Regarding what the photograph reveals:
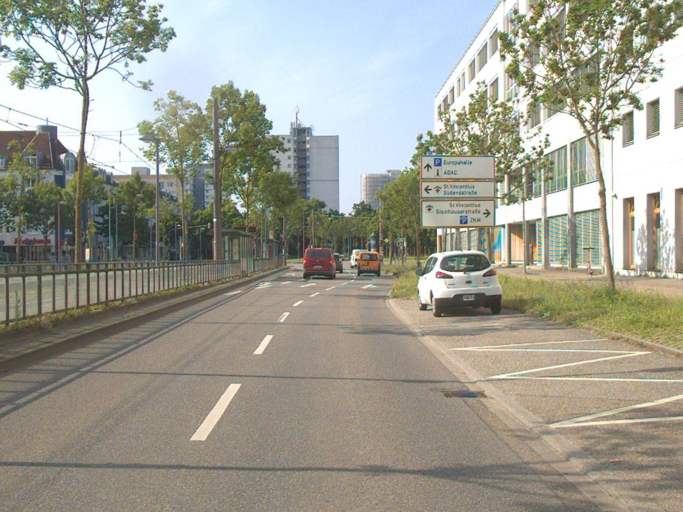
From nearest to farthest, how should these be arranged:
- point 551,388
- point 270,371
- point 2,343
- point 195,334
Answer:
point 551,388, point 270,371, point 2,343, point 195,334

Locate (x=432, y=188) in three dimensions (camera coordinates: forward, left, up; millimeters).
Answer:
(30286, -3300, 2340)

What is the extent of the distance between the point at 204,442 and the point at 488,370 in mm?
5267

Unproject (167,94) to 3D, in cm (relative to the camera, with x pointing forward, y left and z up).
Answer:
(3207, 677, 600)

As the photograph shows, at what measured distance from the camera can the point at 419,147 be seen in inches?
1289

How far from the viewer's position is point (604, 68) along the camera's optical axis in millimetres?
19483

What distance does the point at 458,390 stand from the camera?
32.2ft

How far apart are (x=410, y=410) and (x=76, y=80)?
12.7 m

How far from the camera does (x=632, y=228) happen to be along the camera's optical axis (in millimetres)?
35614

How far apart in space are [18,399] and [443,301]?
1281 cm

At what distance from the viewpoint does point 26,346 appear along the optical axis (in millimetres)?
11960

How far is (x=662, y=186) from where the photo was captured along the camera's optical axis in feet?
105

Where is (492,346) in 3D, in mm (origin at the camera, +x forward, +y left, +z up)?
(13769, -2497, -1437)

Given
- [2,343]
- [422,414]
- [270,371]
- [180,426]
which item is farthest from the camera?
[2,343]

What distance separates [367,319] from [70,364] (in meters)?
9.16

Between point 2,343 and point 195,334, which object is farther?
point 195,334

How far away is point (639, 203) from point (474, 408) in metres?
27.8

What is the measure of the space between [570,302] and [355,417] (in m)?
11.9

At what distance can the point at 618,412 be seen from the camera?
7969mm

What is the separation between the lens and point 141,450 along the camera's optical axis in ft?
21.0

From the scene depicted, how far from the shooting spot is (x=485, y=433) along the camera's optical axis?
7.39m

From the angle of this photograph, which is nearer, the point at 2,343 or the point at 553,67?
the point at 2,343

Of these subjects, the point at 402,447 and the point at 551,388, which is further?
the point at 551,388
